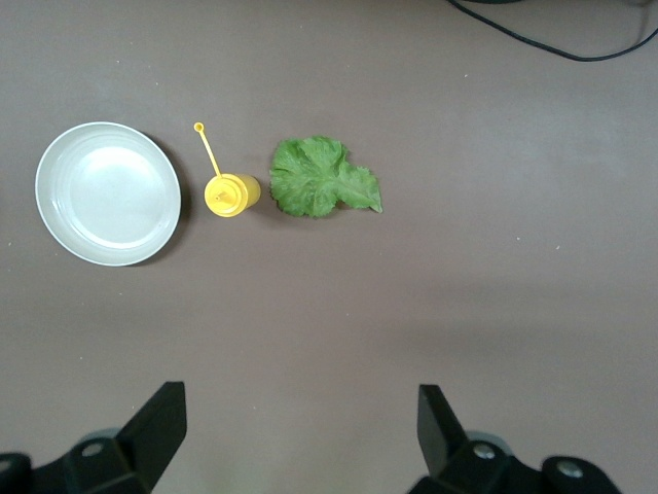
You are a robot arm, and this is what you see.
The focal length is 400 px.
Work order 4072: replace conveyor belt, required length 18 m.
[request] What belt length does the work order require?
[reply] 18 m.
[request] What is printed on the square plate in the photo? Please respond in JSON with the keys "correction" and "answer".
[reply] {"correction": "The plate is round, not square.", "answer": "No print is visible on it."}
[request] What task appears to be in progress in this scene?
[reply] Possibly food preparation or tabletop object handling.
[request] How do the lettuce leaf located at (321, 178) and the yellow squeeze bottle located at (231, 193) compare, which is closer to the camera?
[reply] The yellow squeeze bottle
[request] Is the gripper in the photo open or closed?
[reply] Open.
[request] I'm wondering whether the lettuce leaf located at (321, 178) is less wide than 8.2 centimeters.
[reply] No
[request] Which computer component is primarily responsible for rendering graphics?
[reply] The graphics processing unit (GPU).
